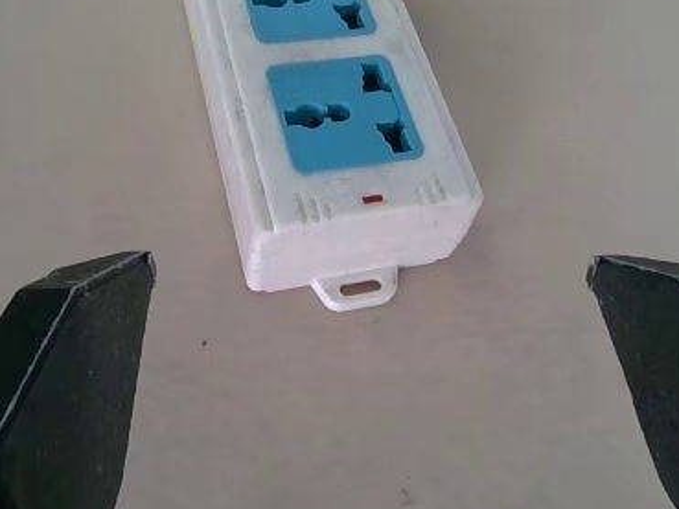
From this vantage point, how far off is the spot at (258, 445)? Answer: 0.177 m
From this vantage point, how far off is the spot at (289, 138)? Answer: 0.174 m
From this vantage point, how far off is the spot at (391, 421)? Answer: 0.187 m
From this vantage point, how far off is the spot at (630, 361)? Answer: 0.096 m
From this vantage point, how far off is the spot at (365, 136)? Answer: 0.179 m
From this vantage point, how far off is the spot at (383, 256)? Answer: 0.191 m
